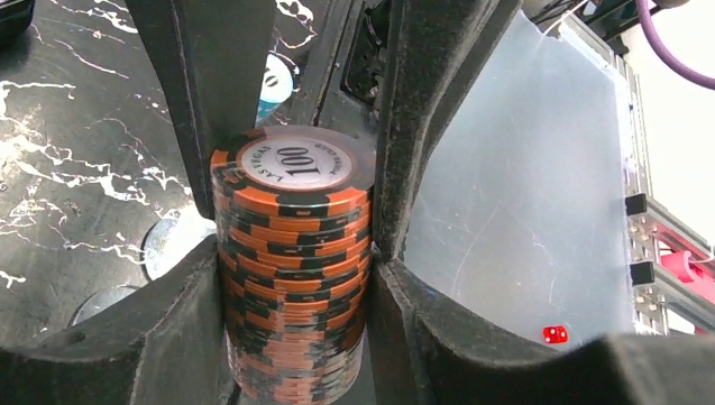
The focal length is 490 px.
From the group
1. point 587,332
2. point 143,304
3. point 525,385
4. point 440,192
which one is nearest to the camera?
point 525,385

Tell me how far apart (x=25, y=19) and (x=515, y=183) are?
518 mm

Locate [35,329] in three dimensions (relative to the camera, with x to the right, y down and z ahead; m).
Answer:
(-0.186, 0.074, 0.262)

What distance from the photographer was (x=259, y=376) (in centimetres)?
12.4

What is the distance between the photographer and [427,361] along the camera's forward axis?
0.08 metres

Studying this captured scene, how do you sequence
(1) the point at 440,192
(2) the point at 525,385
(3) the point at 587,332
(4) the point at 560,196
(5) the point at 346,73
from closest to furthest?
(2) the point at 525,385 → (5) the point at 346,73 → (1) the point at 440,192 → (3) the point at 587,332 → (4) the point at 560,196

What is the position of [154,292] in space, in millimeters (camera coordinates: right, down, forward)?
(-40, 18, 93)

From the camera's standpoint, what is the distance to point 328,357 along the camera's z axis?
0.12 meters

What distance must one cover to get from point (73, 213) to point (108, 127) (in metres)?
0.07

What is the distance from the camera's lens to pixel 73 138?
0.998ft

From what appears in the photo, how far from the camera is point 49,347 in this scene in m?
0.06

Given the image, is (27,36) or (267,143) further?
(27,36)

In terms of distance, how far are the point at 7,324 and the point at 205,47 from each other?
247 millimetres

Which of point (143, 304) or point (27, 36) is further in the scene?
point (27, 36)

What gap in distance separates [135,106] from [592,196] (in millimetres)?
609

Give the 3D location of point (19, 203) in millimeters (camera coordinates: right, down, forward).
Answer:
(-206, 1, 274)

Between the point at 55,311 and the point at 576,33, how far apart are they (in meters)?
0.86

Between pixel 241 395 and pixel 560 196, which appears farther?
pixel 560 196

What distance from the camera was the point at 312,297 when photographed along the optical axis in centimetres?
11.1

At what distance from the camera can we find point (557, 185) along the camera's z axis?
65.5 cm

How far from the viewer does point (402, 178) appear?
10.4cm

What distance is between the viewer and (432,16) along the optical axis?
0.08 meters

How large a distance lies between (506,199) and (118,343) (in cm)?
55.4
